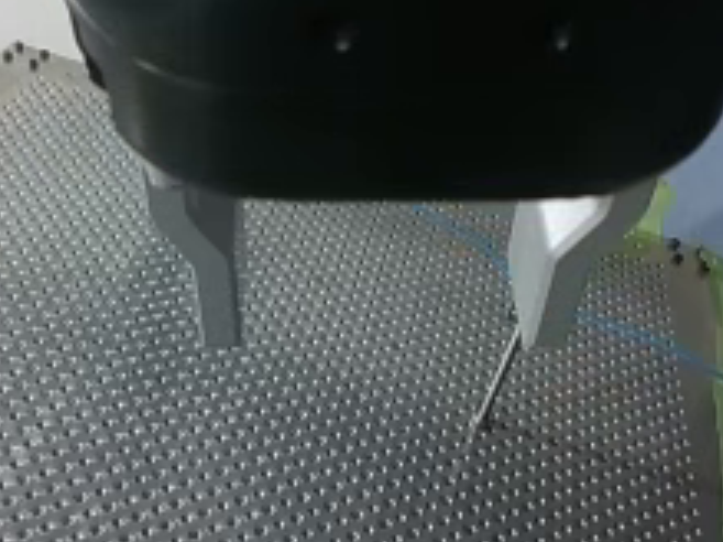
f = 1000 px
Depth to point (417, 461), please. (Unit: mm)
763 millimetres
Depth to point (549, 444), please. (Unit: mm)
816 millimetres
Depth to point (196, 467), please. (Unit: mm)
699 millimetres
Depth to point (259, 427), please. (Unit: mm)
748 millimetres
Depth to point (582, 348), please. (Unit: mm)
937 millimetres
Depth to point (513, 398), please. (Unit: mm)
852 millimetres
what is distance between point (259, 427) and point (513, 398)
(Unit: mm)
230 millimetres
